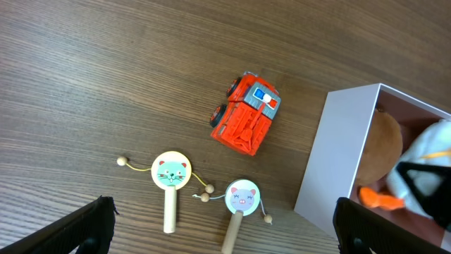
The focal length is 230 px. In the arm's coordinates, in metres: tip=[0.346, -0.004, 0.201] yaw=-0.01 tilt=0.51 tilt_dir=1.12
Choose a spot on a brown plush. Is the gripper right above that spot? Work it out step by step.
Brown plush: pixel (382, 149)
Going straight down, the gripper lands at: (186, 152)
Offset right in the picture ~ 0.247 m
Offset up in the picture ~ 0.008 m
Picture right, in the arm's axes = (cos(yaw), sin(yaw)) = (cos(-0.01), sin(-0.01)) = (1.000, -0.010)
Picture up, in the arm's axes = (-sin(yaw), cos(yaw)) = (0.010, 1.000)
Move = offset right * picture right + offset up * picture up = 0.247 * (1.000, -0.010) + 0.008 * (0.010, 1.000) = (0.247, 0.006) m
Goal = tip + move = (0.346, -0.004) + (0.247, 0.006) = (0.593, 0.002) m
Distance to move = sqrt(0.247**2 + 0.006**2) = 0.247 m
Lined up (within 0.02 m)? 0.247 >= 0.02, so no
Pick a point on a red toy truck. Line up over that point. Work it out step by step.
Red toy truck: pixel (240, 120)
Going straight down, the gripper lands at: (186, 152)
Offset right in the picture ~ 0.054 m
Offset up in the picture ~ 0.042 m
Picture right, in the arm's axes = (cos(yaw), sin(yaw)) = (cos(-0.01), sin(-0.01)) = (1.000, -0.010)
Picture up, in the arm's axes = (-sin(yaw), cos(yaw)) = (0.010, 1.000)
Move = offset right * picture right + offset up * picture up = 0.054 * (1.000, -0.010) + 0.042 * (0.010, 1.000) = (0.054, 0.041) m
Goal = tip + move = (0.346, -0.004) + (0.054, 0.041) = (0.400, 0.037) m
Distance to move = sqrt(0.054**2 + 0.041**2) = 0.068 m
Lined up before the move (within 0.02 m)? 0.068 >= 0.02, so no
